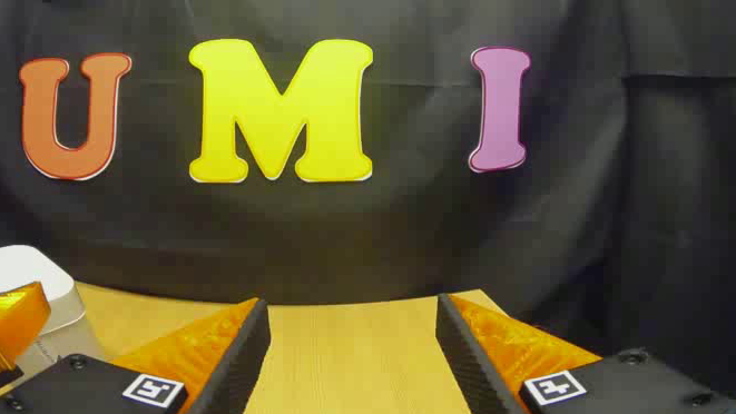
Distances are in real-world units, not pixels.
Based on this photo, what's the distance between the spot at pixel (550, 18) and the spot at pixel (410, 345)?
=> approx. 88.0 cm
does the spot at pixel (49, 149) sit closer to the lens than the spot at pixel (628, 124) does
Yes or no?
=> yes
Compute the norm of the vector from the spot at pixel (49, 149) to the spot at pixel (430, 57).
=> approx. 87.1 cm
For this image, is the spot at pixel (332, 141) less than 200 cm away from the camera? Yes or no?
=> yes
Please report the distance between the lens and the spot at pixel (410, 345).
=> approx. 64.7 cm
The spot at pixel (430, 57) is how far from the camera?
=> approx. 67.4 cm
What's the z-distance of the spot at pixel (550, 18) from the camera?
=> approx. 66.3 cm
